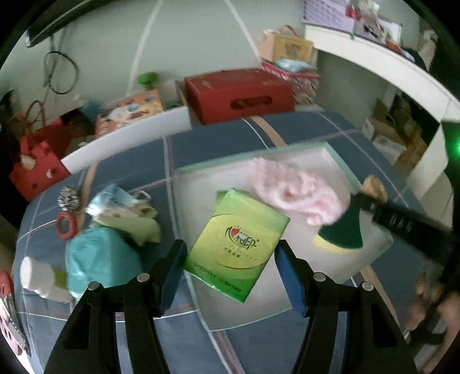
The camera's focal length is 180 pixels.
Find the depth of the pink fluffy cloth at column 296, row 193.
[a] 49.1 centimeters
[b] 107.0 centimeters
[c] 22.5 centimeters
c
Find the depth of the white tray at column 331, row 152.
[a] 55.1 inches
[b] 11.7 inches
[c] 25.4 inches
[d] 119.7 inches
b
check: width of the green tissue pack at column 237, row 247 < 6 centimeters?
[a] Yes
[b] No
a
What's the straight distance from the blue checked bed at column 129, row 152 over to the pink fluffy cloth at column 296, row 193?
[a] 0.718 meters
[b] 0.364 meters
b
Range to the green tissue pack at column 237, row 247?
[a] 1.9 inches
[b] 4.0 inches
b
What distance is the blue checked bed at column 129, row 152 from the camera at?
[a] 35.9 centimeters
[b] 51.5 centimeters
a
